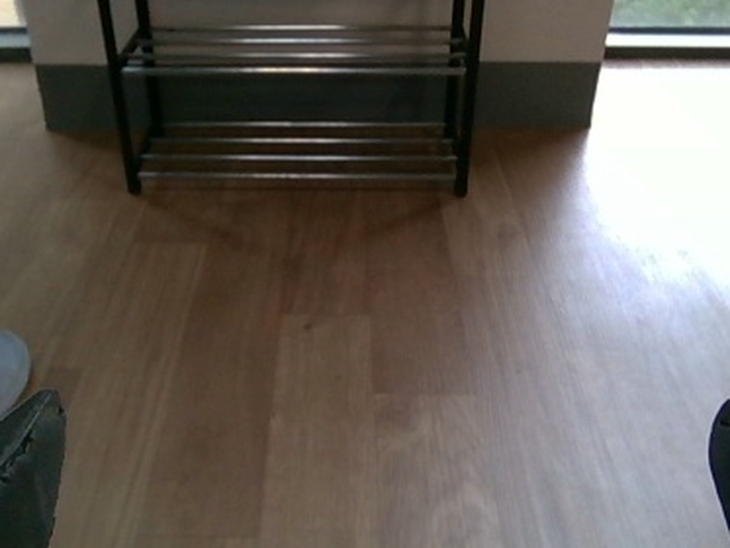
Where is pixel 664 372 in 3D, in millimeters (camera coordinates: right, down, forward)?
(319, 105, 852)

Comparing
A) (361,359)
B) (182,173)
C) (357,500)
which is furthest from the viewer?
(182,173)

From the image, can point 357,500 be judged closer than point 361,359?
Yes

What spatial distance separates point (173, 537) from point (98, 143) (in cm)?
82.9

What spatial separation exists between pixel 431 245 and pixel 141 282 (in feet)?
1.256

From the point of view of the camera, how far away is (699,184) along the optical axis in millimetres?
1209

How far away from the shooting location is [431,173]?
1.224 meters

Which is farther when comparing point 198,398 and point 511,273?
point 511,273

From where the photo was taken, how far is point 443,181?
1207 mm

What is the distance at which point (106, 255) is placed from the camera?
3.354 ft

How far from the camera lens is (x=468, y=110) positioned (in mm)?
1155

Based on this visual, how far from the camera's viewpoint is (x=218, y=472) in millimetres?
726

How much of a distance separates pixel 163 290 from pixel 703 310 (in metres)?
0.652

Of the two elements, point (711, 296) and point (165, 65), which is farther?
point (165, 65)

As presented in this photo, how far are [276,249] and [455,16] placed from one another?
1.646 feet

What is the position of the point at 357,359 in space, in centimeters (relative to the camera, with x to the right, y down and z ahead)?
(-0.9, 9.3, 86.2)

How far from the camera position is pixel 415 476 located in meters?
0.731

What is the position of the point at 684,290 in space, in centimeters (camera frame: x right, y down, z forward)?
(39.2, 2.0, 97.9)

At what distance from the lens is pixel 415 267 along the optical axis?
101.0 cm

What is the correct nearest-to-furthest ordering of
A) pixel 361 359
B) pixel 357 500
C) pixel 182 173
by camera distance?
1. pixel 357 500
2. pixel 361 359
3. pixel 182 173

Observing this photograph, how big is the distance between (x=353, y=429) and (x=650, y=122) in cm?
91.9

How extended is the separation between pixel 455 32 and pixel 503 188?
27.4 cm

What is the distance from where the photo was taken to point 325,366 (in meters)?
0.848
